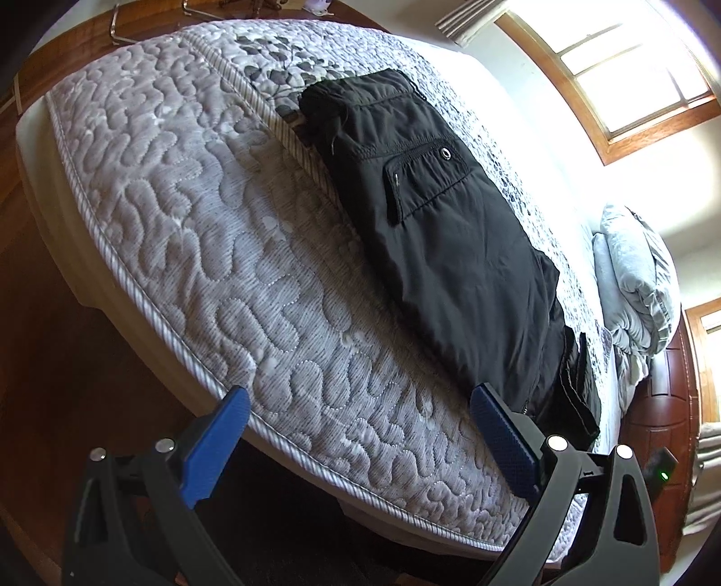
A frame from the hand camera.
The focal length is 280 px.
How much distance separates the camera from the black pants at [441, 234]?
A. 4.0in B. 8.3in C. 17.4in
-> B
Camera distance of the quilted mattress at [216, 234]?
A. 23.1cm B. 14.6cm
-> B
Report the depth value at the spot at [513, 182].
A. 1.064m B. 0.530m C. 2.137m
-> B
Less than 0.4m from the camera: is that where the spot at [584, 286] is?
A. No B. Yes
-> A
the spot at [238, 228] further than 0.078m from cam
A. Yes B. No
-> A
